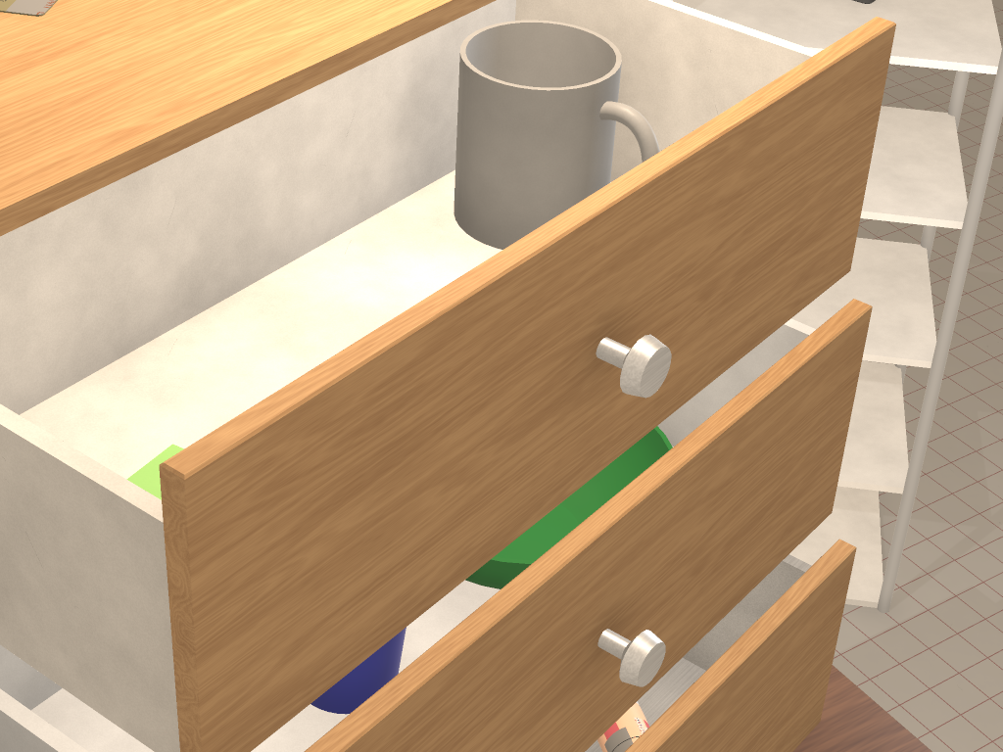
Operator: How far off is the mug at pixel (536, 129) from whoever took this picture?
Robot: Depth: 96.1 centimeters.
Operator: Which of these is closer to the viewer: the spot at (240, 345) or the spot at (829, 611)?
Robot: The spot at (240, 345) is nearer.
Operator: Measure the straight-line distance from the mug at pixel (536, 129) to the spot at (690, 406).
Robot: Approximately 23.4 centimeters.
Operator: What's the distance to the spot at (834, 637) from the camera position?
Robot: Depth: 112.9 centimeters.
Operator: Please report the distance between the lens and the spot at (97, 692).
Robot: About 70.6 centimeters.
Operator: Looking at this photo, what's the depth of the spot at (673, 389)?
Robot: Estimated at 88.0 centimeters.
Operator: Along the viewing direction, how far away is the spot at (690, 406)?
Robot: The camera is 111.4 centimeters from the spot at (690, 406).
